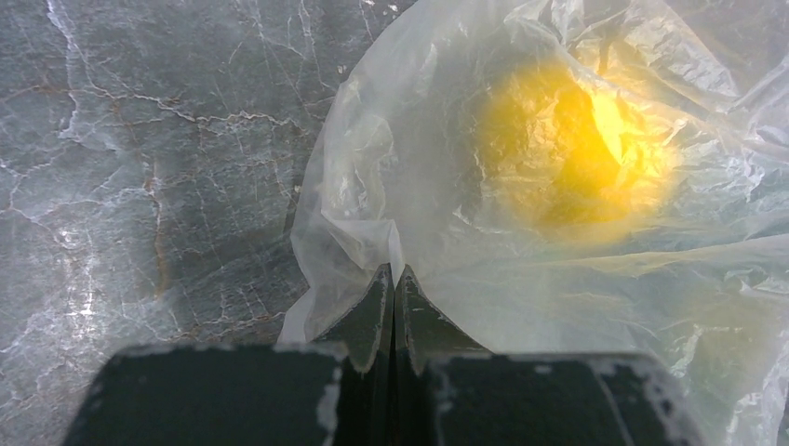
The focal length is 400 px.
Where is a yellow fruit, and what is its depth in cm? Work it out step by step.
Location: (576, 158)
Edge pixels: (533, 226), (609, 89)
Span in pixels = sqrt((609 - 533)**2 + (226 - 89)**2) = 157 px
Actual span ~ 7.1 cm
Depth = focal length * actual span / span in pixels = 400 * 7.1 / 157 = 18.1 cm
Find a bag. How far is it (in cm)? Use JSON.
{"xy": [549, 162], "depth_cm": 17.4}
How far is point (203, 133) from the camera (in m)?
0.128
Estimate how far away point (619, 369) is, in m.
0.032
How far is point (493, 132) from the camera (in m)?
0.165
